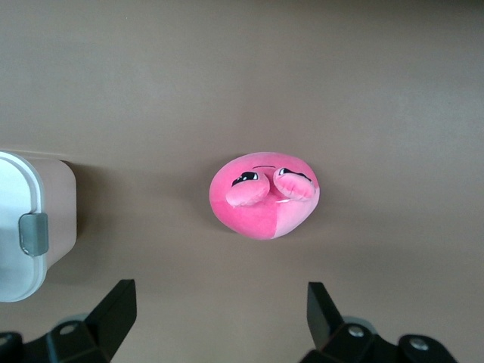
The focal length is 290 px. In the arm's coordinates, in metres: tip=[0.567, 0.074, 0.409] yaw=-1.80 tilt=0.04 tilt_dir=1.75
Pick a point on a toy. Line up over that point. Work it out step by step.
Toy: pixel (265, 193)
Going straight down, the gripper lands at: (239, 206)
Error right in the image ≈ 0.034 m
Error up in the image ≈ 0.016 m
Image right, in the arm's axes = (cos(yaw), sin(yaw)) = (cos(-1.80), sin(-1.80)) = (-0.227, -0.974)
Image up, in the arm's axes = (-sin(yaw), cos(yaw)) = (0.974, -0.227)
Move = error right * image right + error up * image up = 0.034 * (-0.227, -0.974) + 0.016 * (0.974, -0.227) = (0.008, -0.037) m
Target = tip + move = (0.567, 0.074) + (0.008, -0.037) = (0.575, 0.037) m
Length of the move = sqrt(0.008^2 + (-0.037)^2) = 0.038 m
Lined up already (within 0.02 m)? 0.038 >= 0.02, so no
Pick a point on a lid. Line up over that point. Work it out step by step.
Lid: pixel (24, 236)
Going straight down, the gripper lands at: (239, 206)
Error right in the image ≈ -0.308 m
Error up in the image ≈ -0.044 m
Image right, in the arm's axes = (cos(yaw), sin(yaw)) = (cos(-1.80), sin(-1.80)) = (-0.227, -0.974)
Image up, in the arm's axes = (-sin(yaw), cos(yaw)) = (0.974, -0.227)
Move = error right * image right + error up * image up = -0.308 * (-0.227, -0.974) + (-0.044) * (0.974, -0.227) = (0.027, 0.310) m
Target = tip + move = (0.567, 0.074) + (0.027, 0.310) = (0.594, 0.384) m
Length of the move = sqrt(0.027^2 + 0.310^2) = 0.311 m
Lined up already (within 0.02 m)? 0.311 >= 0.02, so no
